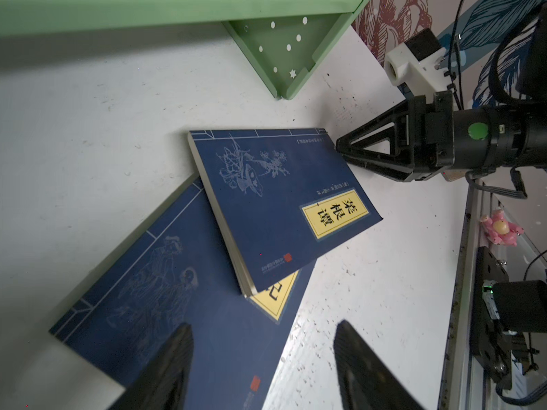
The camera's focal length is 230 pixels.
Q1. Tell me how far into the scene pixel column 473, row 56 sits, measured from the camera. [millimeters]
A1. Relative to the camera, pixel column 473, row 56 sits at a depth of 456 millimeters.

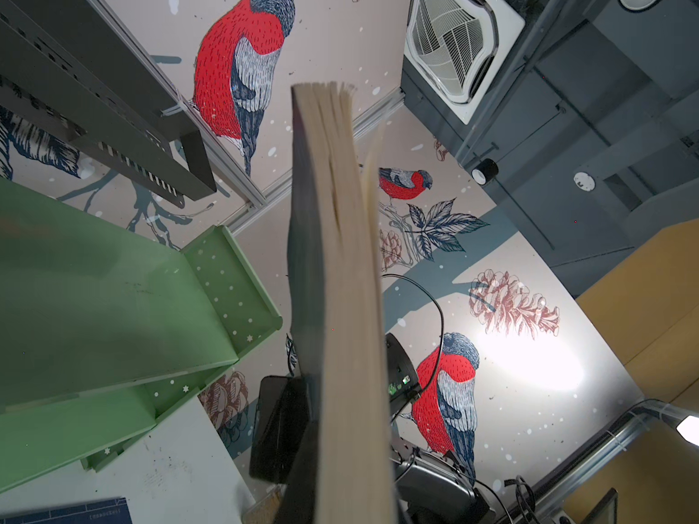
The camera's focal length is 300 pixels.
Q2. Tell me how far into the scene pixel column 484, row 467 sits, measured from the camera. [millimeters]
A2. Relative to the camera, pixel column 484, row 467 sits at a depth of 795 millimeters.

